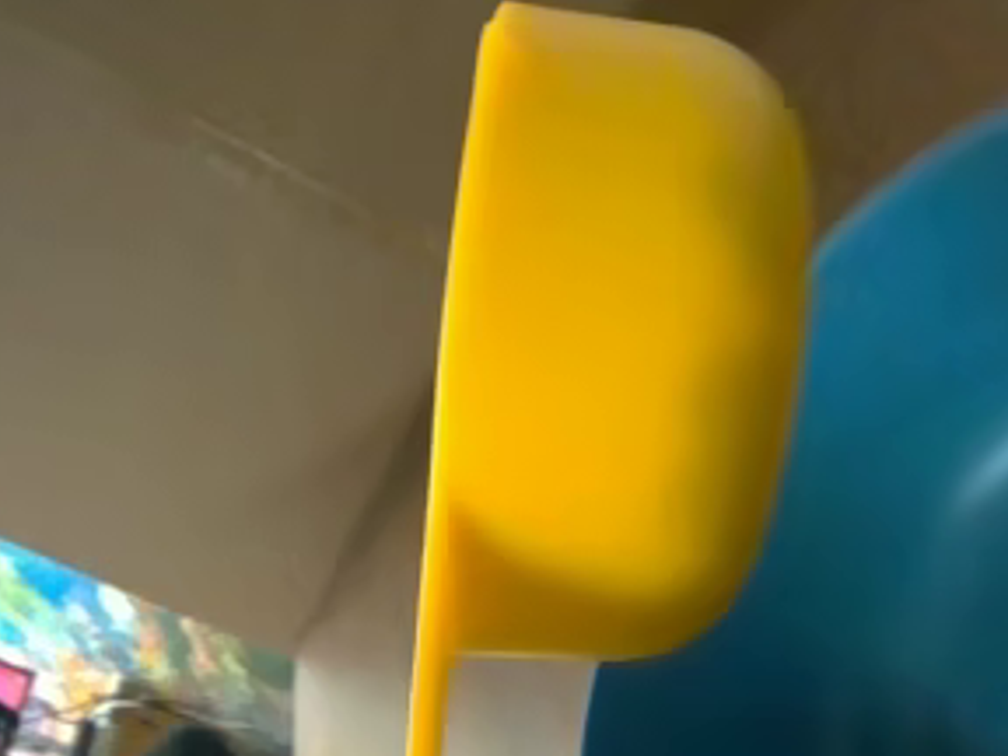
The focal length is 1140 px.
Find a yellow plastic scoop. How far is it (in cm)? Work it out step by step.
Location: (624, 327)
Edges: (434, 457), (772, 490)
Span in pixels = sqrt((772 - 434)^2 + (490 - 457)^2) = 340 px
Real span ≈ 3.1 cm
Depth = focal length * real span / span in pixels = 1140 * 3.1 / 340 = 10.4 cm
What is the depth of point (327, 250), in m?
0.94
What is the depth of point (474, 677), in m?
0.61
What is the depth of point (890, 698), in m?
0.25
